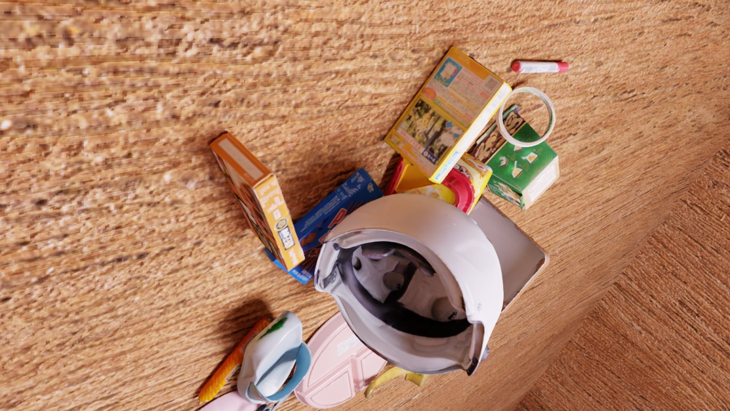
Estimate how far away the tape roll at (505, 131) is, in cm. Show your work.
Endpoints: (526, 86), (526, 147)
Actual size ≈ 8.9 cm
Apparent size = 147 - 86 = 61 px
Focal length ≈ 600 px
Distance = focal length * actual size / apparent size = 600 * 8.9 / 61 = 87.5 cm
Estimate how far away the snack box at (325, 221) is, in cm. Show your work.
Endpoints: (283, 270), (376, 184)
Actual size ≈ 15.9 cm
Apparent size = sqrt((376 - 283)^2 + (270 - 184)^2) = 127 px
Distance = focal length * actual size / apparent size = 600 * 15.9 / 127 = 75.1 cm
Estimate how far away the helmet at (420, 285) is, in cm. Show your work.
Endpoints: (313, 281), (503, 282)
Actual size ≈ 23.1 cm
Apparent size = sqrt((503 - 313)^2 + (282 - 281)^2) = 190 px
Distance = focal length * actual size / apparent size = 600 * 23.1 / 190 = 72.9 cm
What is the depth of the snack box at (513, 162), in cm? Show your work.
Endpoints: (489, 127), (541, 195)
Actual size ≈ 13.4 cm
Apparent size = sqrt((541 - 489)^2 + (195 - 127)^2) = 86 px
Distance = focal length * actual size / apparent size = 600 * 13.4 / 86 = 93.5 cm
